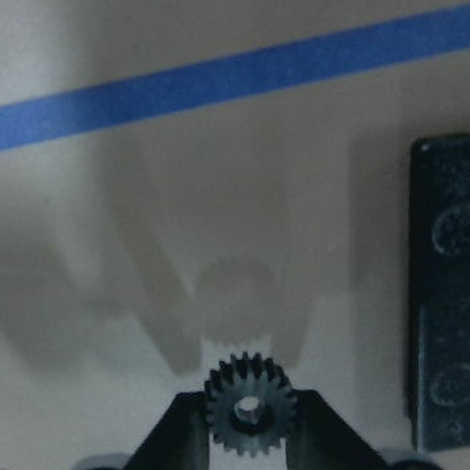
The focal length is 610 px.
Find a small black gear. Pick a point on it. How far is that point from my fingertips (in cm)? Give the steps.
Where the fingertips would meet: pixel (245, 422), depth ≈ 16.0 cm
Small black gear: pixel (234, 418), depth ≈ 14.9 cm
Ahead = object depth − fingertip depth = 14.9 − 16.0 = -1.1 cm
Right of the fingertips ≈ -0.4 cm
Down from the fingertips ≈ -0.5 cm
Total distance = √(ahead² + right² + down²) = √((-1.1)² + (-0.4)² + (-0.5)²) = 1.3 cm
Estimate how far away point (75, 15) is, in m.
0.131
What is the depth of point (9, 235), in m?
0.148
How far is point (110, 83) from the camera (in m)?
0.137
